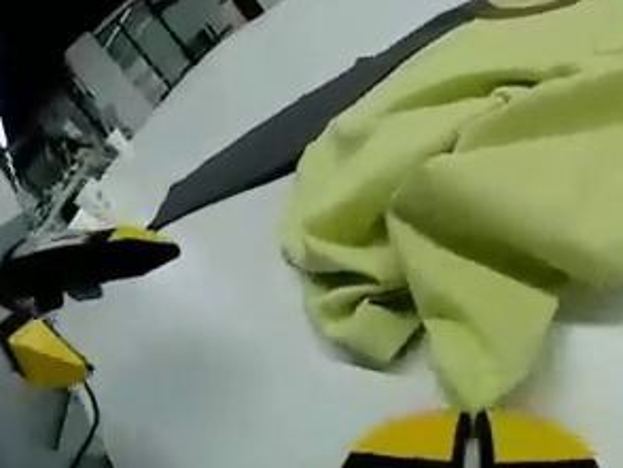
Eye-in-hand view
1. How much distance lies between point (193, 94) and point (282, 68), point to point (m)? No need to be exact.
0.56 meters
2. Of point (282, 68) and point (193, 94), which sits deeper in the scene?
point (193, 94)
3. Give an estimate of the distance between point (143, 49) and point (566, 443). In m, please. No need to be exact.
6.26 meters
4. I'd like the distance from the camera to point (566, 443). In m, please. No need to be exact.
0.08 meters
